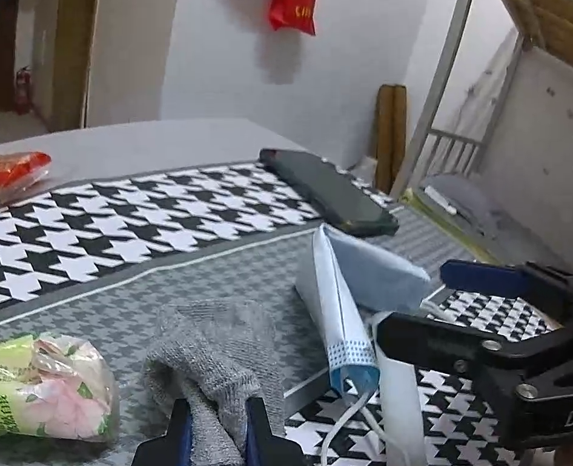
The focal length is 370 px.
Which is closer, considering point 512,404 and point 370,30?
point 512,404

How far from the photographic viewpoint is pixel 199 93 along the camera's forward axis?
1.327 m

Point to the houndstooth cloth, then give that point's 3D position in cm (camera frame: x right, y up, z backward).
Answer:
[118,243], at (-10.7, -0.4, -22.4)

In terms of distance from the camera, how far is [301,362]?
7.27 inches

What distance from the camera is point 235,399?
102 millimetres

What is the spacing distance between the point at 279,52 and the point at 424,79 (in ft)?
3.819

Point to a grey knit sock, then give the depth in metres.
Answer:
[217, 362], 0.109 metres

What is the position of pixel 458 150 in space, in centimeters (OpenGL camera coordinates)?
(87.9, 45.0, -173.2)

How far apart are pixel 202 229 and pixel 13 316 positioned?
14.4cm

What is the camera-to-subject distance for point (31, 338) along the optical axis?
115mm

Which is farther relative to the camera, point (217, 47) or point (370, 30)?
point (370, 30)

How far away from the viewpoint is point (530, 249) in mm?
1499

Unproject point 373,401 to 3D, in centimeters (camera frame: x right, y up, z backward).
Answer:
(4.8, -8.4, -17.5)

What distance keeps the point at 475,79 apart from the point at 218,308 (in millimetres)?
2337

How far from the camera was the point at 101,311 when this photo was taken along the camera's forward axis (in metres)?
0.173

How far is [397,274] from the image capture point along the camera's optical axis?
0.229 m

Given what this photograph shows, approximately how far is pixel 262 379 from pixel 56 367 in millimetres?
74

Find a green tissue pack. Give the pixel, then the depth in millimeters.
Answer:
(21, 389), 92 millimeters

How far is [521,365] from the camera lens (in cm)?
10.1

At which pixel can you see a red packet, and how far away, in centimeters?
(3, 174), 22.7 centimeters
